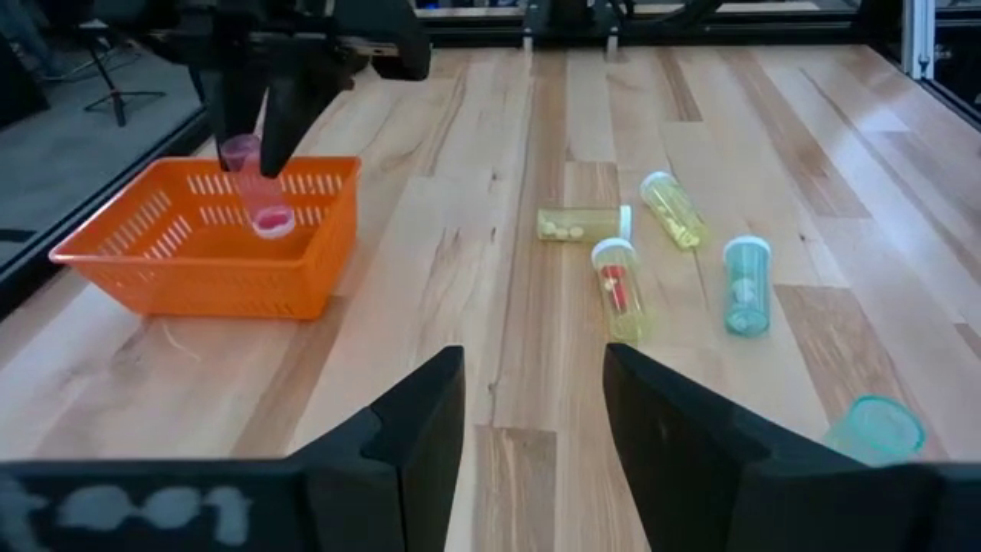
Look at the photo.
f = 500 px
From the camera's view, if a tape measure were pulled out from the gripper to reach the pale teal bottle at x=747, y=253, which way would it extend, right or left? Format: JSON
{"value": "right"}
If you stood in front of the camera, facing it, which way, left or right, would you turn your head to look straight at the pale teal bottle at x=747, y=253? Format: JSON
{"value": "left"}
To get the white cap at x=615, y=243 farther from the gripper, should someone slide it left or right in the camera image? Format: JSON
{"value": "right"}
